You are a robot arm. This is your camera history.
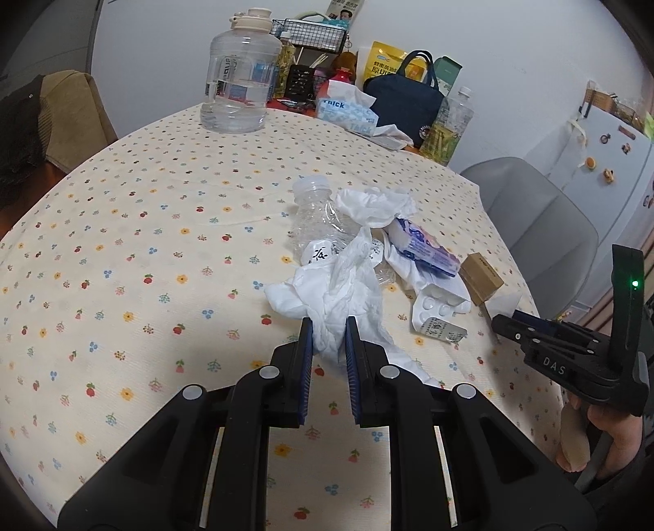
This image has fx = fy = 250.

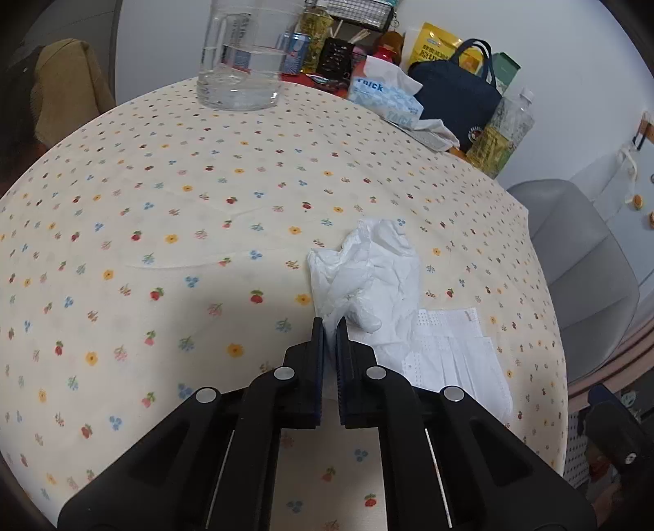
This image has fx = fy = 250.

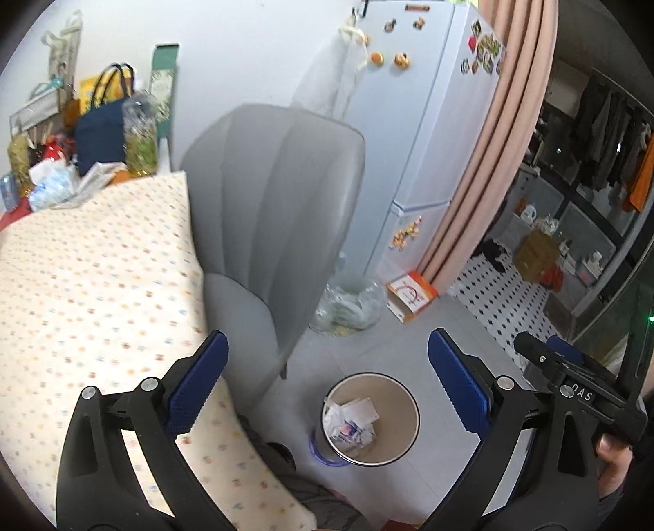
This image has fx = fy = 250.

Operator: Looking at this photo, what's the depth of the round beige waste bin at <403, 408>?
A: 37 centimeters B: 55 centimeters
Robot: B
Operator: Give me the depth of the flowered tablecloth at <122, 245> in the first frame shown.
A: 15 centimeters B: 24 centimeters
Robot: A
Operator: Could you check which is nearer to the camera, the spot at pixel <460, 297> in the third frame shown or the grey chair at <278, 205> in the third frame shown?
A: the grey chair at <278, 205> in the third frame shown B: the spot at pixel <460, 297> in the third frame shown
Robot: A
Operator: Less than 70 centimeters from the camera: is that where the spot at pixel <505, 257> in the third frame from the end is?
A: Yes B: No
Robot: A
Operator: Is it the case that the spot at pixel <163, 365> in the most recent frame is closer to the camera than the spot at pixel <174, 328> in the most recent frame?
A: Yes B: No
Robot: A
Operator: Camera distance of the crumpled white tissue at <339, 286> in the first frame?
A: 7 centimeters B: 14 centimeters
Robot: B
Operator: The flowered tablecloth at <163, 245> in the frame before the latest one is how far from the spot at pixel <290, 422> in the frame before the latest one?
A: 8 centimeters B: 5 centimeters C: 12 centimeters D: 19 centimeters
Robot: C
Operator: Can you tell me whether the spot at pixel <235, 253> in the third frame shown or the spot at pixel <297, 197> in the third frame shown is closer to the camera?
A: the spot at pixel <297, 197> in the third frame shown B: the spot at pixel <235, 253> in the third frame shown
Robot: A
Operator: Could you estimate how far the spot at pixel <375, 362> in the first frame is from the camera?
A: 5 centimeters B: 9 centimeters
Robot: B
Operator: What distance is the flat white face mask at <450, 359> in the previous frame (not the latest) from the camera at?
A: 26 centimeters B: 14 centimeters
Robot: B
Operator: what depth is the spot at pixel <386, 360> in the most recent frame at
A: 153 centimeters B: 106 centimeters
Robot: B
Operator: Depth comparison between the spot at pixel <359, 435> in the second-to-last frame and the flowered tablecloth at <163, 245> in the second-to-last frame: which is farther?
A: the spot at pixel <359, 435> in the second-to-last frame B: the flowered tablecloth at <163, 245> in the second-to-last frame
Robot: B
